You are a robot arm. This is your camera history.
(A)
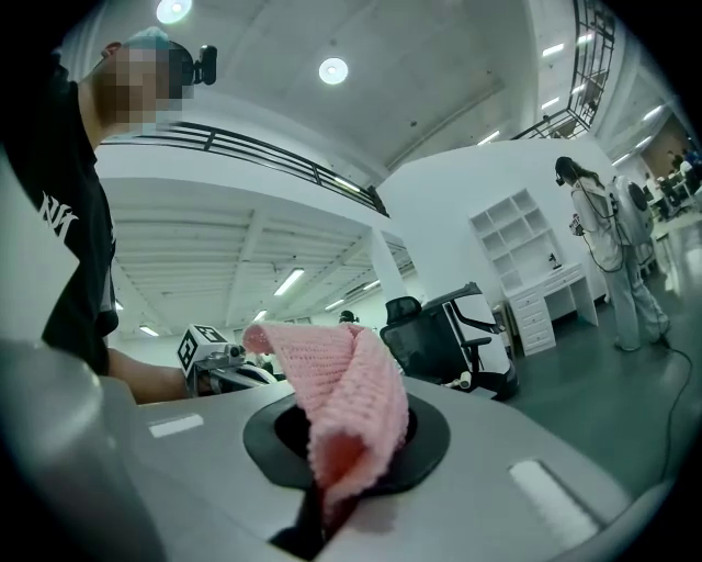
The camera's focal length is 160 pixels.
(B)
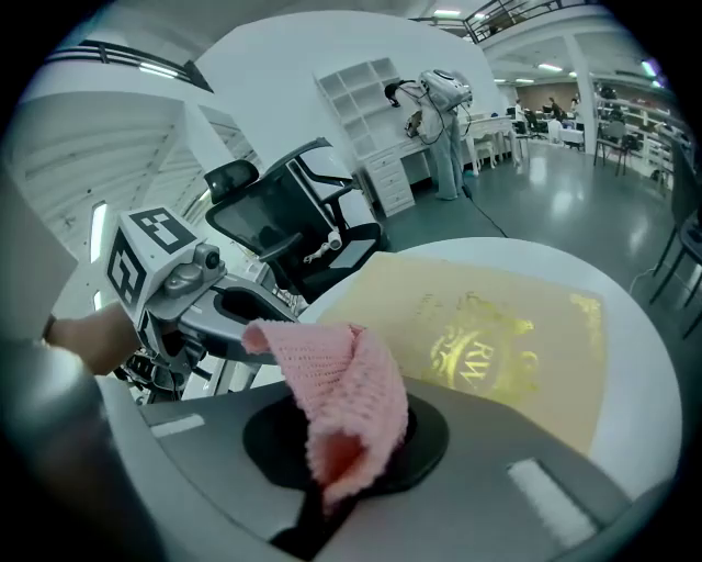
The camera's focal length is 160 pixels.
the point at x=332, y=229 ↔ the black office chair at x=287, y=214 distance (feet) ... 1.2
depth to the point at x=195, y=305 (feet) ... 0.4
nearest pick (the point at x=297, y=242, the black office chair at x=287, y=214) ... point at x=297, y=242
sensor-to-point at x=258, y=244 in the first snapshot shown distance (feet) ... 7.4
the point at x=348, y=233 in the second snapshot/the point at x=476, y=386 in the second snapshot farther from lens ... point at x=348, y=233 in the second snapshot
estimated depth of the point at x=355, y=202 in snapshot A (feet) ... 7.7
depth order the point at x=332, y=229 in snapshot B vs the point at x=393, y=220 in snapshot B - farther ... point at x=393, y=220 in snapshot B
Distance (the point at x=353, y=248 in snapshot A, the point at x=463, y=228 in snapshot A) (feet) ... 6.6
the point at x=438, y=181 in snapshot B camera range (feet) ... 6.7
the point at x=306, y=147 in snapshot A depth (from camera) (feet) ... 10.5
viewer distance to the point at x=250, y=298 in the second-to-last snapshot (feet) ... 12.2
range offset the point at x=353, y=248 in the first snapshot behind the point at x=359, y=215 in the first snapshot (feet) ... 3.1
